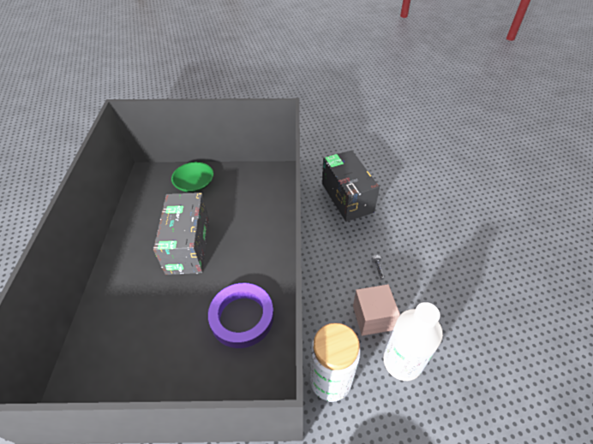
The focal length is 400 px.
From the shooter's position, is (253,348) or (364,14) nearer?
(253,348)

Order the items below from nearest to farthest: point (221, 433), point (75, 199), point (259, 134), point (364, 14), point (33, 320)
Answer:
1. point (221, 433)
2. point (33, 320)
3. point (75, 199)
4. point (259, 134)
5. point (364, 14)

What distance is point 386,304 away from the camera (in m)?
0.64

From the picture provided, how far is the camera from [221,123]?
0.86 metres

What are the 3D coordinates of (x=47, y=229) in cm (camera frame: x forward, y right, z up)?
(62.4, -38.5, -1.2)

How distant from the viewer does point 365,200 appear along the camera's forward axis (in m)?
0.80

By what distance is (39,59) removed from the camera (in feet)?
4.18

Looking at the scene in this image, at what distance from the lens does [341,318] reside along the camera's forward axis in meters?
0.69

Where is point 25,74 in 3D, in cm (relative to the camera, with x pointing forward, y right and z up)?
(121.4, -82.2, 44.8)

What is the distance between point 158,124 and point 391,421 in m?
0.73

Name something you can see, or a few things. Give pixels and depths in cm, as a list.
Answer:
- jar (333, 361): 50.3 cm
- box (350, 186): 78.6 cm
- cube (375, 310): 63.8 cm

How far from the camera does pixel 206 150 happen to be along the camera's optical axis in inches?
36.30

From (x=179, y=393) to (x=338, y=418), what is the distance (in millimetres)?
243

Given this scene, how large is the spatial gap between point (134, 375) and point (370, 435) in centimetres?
37.1

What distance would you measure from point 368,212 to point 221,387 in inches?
17.36

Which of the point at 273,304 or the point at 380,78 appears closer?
the point at 273,304

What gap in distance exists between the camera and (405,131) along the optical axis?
1021mm

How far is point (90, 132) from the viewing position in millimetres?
757
